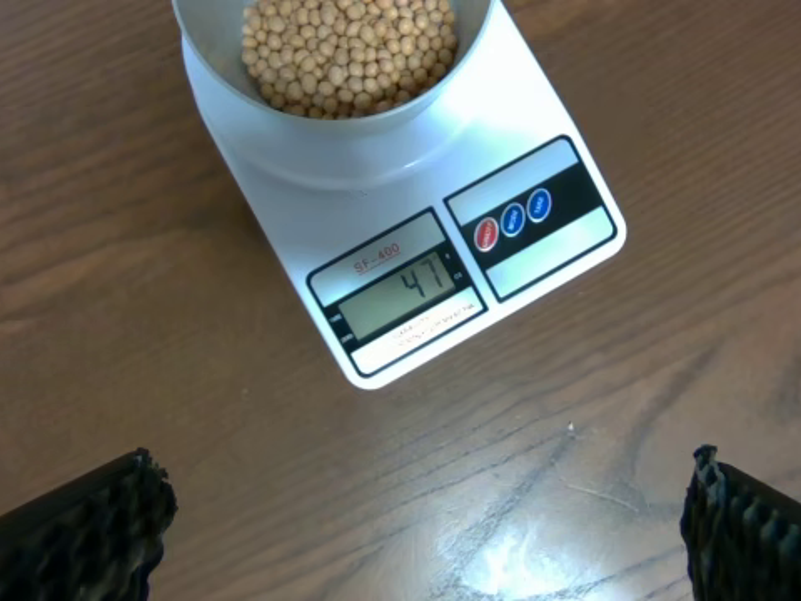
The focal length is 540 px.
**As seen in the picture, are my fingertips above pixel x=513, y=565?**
Yes.

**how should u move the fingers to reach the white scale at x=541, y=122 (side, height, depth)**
The move is 5.2 cm to the right, 3.6 cm up and 19.5 cm forward.

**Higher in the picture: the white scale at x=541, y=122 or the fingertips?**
The white scale at x=541, y=122 is higher in the picture.

